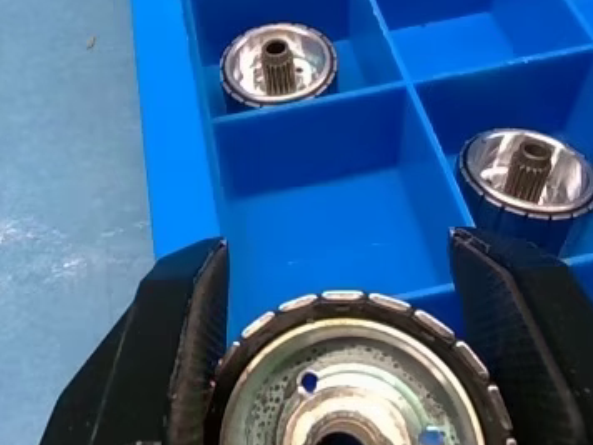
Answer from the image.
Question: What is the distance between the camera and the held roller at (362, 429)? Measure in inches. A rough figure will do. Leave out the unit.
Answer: 3

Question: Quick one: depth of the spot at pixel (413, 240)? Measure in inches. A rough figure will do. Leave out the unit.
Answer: 7

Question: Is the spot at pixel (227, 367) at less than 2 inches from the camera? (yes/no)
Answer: no

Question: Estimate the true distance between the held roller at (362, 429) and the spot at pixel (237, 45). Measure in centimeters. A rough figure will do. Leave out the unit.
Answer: 14

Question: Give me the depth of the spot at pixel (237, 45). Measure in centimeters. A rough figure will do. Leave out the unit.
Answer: 19

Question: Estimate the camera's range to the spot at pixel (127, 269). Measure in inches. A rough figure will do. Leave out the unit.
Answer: 8

